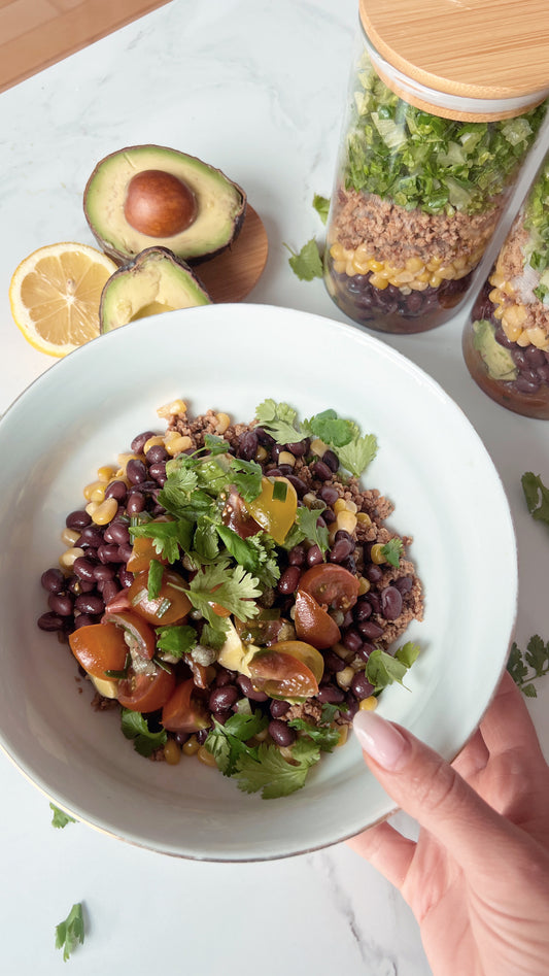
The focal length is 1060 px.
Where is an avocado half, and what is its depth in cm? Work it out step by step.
Location: (162, 203)
Edges: (83, 195), (242, 213)
Apparent size = √((242 - 83)² + (213 - 195)²) = 160 px
True size ≈ 8.5 cm
Depth = focal length · true size / apparent size = 1060 · 8.5 / 160 = 56.3 cm
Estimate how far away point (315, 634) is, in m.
0.480
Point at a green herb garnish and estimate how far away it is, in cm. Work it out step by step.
Location: (70, 931)
Edges: (64, 961), (79, 902)
Apparent size = √((79 - 64)² + (961 - 902)²) = 61 px
True size ≈ 2.9 cm
Depth = focal length · true size / apparent size = 1060 · 2.9 / 61 = 50.4 cm
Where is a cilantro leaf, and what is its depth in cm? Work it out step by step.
Location: (276, 770)
Edges: (237, 781), (319, 755)
Apparent size = √((319 - 237)² + (781 - 755)²) = 86 px
True size ≈ 3.8 cm
Depth = focal length · true size / apparent size = 1060 · 3.8 / 86 = 46.8 cm
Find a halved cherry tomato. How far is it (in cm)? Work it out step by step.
Location: (287, 670)
Edges: (249, 671), (322, 670)
Apparent size = √((322 - 249)² + (671 - 670)²) = 73 px
True size ≈ 3.2 cm
Depth = focal length · true size / apparent size = 1060 · 3.2 / 73 = 46.5 cm
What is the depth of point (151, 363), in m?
0.532
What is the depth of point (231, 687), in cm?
48.1
